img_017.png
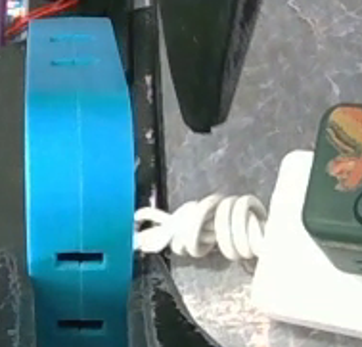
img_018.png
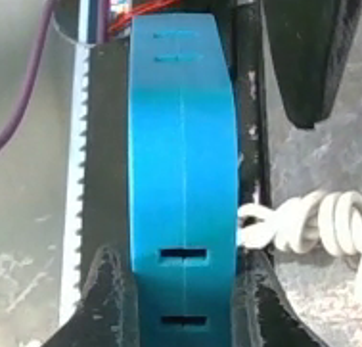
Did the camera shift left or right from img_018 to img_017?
right
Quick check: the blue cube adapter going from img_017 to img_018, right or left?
right
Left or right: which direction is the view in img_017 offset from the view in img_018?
right
